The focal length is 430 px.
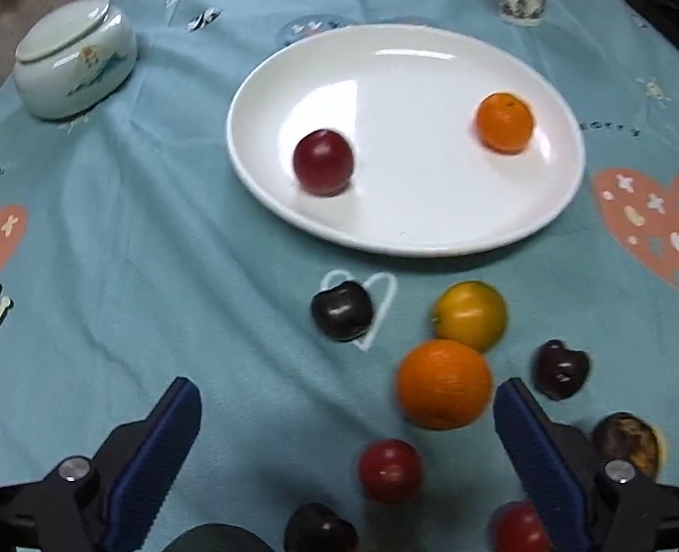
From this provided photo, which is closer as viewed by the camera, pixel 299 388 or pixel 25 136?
pixel 299 388

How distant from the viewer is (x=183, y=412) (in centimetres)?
10.2

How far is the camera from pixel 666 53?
0.373 metres

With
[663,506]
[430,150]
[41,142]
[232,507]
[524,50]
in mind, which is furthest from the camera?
[524,50]

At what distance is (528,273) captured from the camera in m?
0.247

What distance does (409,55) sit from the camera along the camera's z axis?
0.347 meters

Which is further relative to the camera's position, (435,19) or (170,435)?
(435,19)

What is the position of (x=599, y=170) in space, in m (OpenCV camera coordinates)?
(0.205, -0.082, 0.290)

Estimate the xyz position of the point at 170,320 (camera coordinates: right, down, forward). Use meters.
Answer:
(-0.098, 0.026, 0.237)

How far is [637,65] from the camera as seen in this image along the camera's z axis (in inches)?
14.26

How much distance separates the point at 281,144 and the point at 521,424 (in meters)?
0.256

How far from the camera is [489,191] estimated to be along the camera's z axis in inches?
10.80

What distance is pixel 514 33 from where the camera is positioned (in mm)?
392

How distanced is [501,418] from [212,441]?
0.496 feet

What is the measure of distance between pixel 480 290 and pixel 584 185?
15.1cm

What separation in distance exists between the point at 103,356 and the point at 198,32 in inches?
14.08

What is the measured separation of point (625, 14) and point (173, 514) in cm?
72.2

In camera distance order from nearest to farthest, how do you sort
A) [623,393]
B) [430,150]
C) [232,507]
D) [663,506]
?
[663,506] → [232,507] → [623,393] → [430,150]

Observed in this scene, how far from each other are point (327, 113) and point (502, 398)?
0.267 metres

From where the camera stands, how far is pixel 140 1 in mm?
465

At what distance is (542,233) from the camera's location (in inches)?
10.26

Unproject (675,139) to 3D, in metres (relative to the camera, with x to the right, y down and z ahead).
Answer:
(0.321, -0.127, 0.305)

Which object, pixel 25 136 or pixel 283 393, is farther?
pixel 25 136
